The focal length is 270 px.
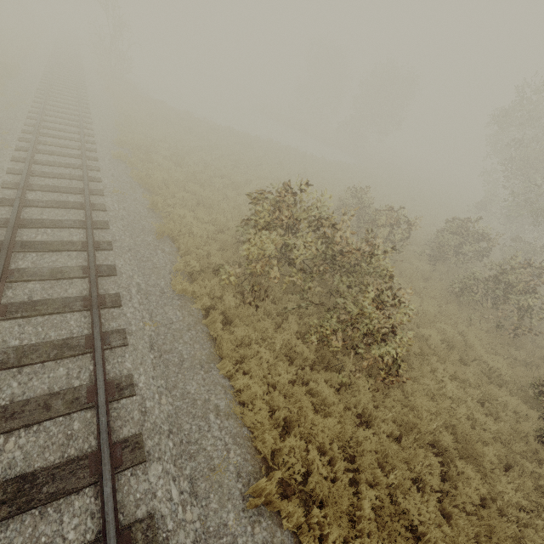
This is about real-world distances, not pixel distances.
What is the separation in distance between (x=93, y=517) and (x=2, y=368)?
2.66m

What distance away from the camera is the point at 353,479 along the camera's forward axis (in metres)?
5.25

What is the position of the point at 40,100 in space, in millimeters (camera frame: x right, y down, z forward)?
(-12328, -9116, 14477)

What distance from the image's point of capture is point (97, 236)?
291 inches

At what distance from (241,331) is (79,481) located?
4.00 m

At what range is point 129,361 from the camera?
4977mm

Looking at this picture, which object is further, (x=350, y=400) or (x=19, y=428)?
(x=350, y=400)

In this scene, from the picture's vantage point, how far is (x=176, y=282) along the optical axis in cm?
687

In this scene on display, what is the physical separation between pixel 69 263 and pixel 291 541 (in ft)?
22.9

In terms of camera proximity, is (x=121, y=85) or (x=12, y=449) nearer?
(x=12, y=449)

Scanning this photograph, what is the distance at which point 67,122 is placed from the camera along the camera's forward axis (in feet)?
42.8

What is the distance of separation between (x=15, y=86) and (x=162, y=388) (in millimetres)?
21107

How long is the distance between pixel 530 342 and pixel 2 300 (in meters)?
17.7

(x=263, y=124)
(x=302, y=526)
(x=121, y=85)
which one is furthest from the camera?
(x=263, y=124)

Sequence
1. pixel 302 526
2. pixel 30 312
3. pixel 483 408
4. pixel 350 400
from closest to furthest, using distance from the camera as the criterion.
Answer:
pixel 302 526
pixel 30 312
pixel 350 400
pixel 483 408

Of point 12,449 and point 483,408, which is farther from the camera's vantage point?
point 483,408

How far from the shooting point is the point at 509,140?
2427 centimetres

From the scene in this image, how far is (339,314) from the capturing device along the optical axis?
719 centimetres

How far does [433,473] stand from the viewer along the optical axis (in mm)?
5547

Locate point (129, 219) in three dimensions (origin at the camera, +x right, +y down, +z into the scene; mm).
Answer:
(-4576, -1680, 8742)
